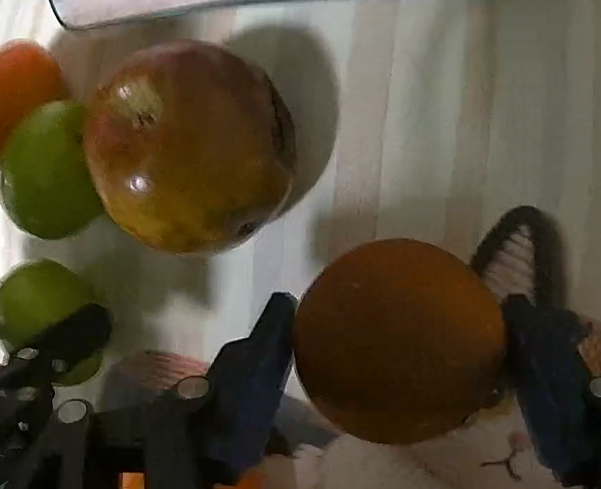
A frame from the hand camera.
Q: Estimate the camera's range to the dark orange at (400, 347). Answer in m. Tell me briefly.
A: The dark orange at (400, 347) lies at roughly 0.094m from the camera.
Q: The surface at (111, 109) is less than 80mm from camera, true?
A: No.
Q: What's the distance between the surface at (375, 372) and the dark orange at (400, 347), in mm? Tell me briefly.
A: The distance of the surface at (375, 372) from the dark orange at (400, 347) is about 8mm.
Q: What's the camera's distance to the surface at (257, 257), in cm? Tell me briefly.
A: From the lens, the surface at (257, 257) is about 15.9cm away.
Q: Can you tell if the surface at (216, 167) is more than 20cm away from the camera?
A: No.
